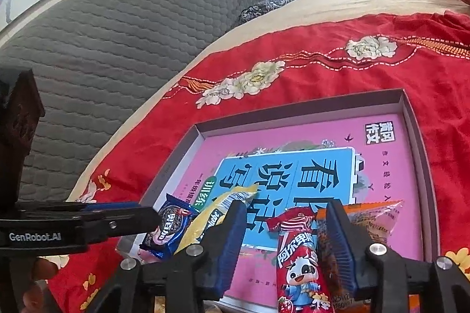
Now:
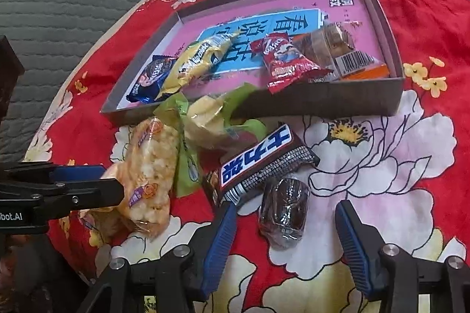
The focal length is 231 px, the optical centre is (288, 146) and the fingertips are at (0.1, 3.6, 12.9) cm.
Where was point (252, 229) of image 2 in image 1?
out of view
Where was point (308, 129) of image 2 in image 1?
out of view
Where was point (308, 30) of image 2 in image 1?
[337, 193]
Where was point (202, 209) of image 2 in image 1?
out of view
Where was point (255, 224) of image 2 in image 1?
out of view
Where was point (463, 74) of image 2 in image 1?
out of view
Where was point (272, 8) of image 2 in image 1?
[298, 139]
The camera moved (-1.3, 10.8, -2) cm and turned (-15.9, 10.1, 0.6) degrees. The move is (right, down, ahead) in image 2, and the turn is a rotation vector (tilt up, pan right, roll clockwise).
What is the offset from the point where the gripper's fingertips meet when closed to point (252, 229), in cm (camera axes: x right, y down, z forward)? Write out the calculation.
In image 1: out of view, so can't triangulate
Estimated depth ≈ 13.2 cm
Right of the camera ≈ -2.1 cm
Down from the camera ≈ 5.1 cm
From the fingertips = (right, down, depth) - fingertips = (-2.1, 5.1, 13.2) - (0.1, 3.6, 12.9) = (-2.2, 1.5, 0.3) cm
If I closed now, would that point be between the fingertips? maybe
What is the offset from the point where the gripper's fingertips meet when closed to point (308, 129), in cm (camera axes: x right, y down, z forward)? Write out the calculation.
In image 1: out of view, so can't triangulate
Estimated depth ≈ 16.1 cm
Right of the camera = (x - centre x) * depth / focal length = (308 - 288) * 16.1 / 231 = 1.4 cm
Down from the camera = (y - centre y) * depth / focal length = (129 - 146) * 16.1 / 231 = -1.2 cm
From the fingertips = (right, down, depth) - fingertips = (1.4, -1.2, 16.1) - (0.1, 3.6, 12.9) = (1.3, -4.8, 3.2) cm
If I closed now, would that point be between the fingertips? no
